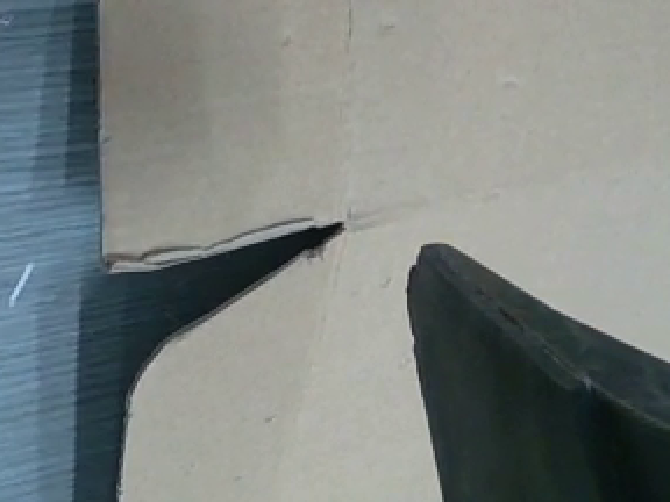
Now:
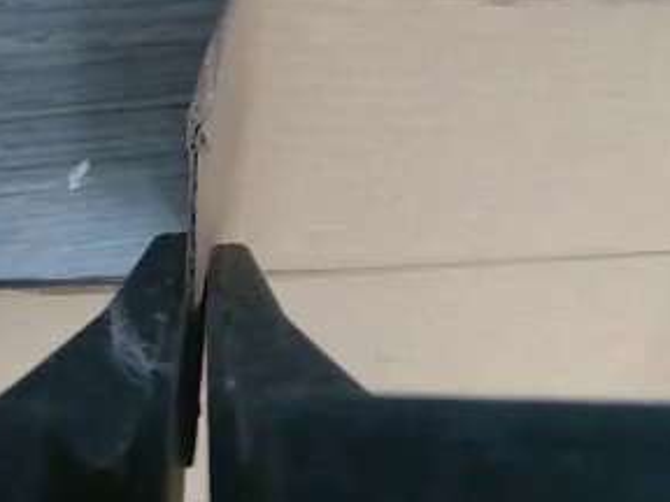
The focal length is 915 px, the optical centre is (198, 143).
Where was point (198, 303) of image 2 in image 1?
on the gripper
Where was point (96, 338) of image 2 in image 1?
on the gripper
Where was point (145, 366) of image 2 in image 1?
on the gripper
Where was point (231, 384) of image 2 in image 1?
on the gripper
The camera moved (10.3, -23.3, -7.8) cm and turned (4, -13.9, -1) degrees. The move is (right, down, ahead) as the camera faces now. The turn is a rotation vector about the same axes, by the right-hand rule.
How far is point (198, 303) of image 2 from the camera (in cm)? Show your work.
Match in image 1: it moves with the camera, so can't triangulate
Depth by eye: about 12.3 cm
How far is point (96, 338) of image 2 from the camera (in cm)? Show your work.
Match in image 1: it moves with the camera, so can't triangulate
Depth by eye: about 9.9 cm
